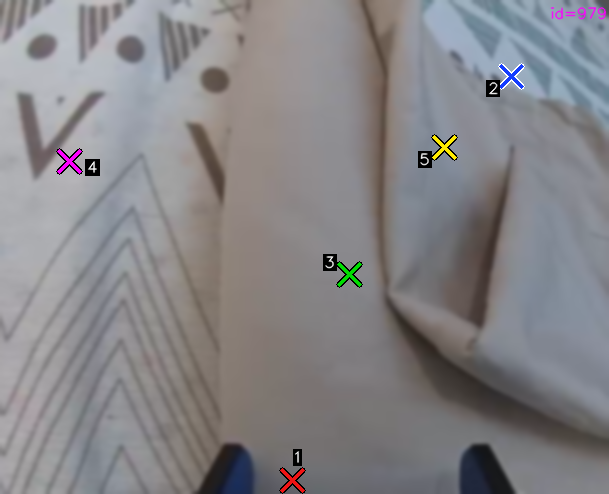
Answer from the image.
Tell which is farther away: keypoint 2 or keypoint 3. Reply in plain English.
Checking keypoint 2 against keypoint 3, the farther from the camera turns out to be keypoint 2.
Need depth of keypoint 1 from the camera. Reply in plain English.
From the lens, keypoint 1 is about 4.7in away.
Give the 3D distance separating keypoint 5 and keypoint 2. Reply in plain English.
The vector from keypoint 5 to keypoint 2 has a length of 9.1in.
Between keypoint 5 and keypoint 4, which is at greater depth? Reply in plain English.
Comparing keypoint 4 and keypoint 5, the more distant object is keypoint 5.
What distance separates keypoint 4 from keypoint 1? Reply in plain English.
The distance of keypoint 4 from keypoint 1 is about 5.7in.
